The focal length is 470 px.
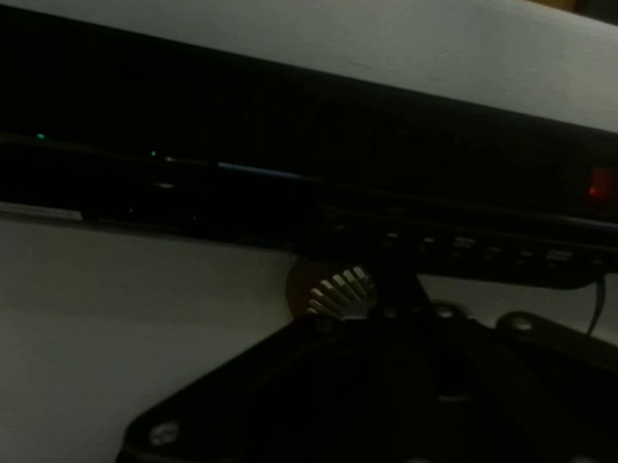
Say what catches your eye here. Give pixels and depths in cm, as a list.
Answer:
- red light (601, 184): 18.5 cm

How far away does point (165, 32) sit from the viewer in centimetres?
20.3

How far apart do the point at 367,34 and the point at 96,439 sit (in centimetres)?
26.5

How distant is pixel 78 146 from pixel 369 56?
0.14 meters

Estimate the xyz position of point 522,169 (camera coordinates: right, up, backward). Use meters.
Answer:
(0.080, 0.023, -0.178)

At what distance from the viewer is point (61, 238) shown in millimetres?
225

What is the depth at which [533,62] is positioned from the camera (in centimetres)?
23.3

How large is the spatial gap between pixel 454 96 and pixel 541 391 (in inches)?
6.92

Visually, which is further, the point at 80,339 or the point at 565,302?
the point at 565,302

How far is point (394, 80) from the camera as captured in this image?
0.23 metres

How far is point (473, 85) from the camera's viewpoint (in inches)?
9.17

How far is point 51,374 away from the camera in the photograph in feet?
0.83

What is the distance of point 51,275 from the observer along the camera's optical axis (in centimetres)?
23.1

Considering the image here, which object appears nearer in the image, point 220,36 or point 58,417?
point 220,36

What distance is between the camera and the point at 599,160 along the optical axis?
0.19m

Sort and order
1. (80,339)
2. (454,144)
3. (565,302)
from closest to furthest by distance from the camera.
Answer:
(454,144)
(80,339)
(565,302)

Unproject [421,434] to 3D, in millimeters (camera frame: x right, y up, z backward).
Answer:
(18, -33, -76)

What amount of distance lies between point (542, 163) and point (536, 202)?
0.077 feet
